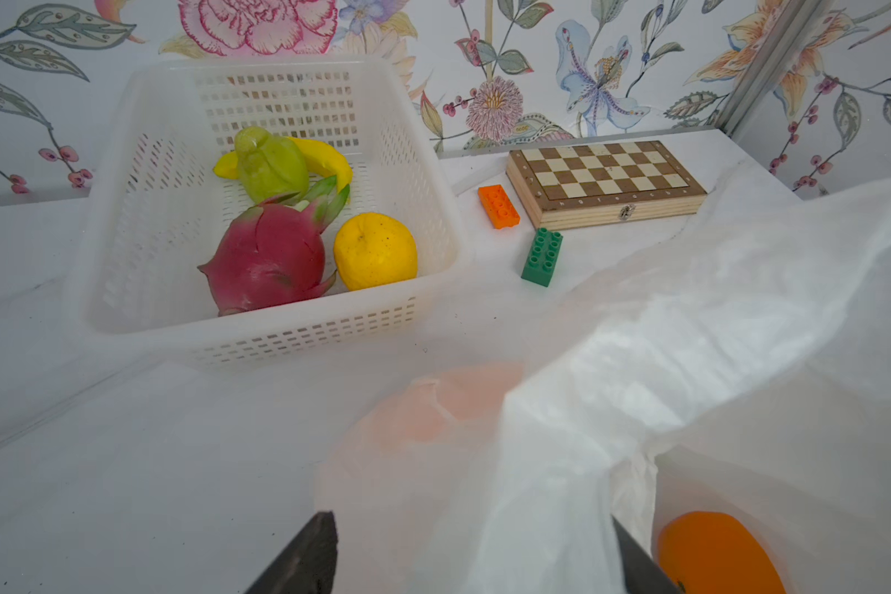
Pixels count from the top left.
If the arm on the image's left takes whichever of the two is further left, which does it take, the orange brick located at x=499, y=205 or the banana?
the banana

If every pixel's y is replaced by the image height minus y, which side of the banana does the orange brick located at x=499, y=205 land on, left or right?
right

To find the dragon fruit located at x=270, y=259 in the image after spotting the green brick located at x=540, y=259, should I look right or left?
left

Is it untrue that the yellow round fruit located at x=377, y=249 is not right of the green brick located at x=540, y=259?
no

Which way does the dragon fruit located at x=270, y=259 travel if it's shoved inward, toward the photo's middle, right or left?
right

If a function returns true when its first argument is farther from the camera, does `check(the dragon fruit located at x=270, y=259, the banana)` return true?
no

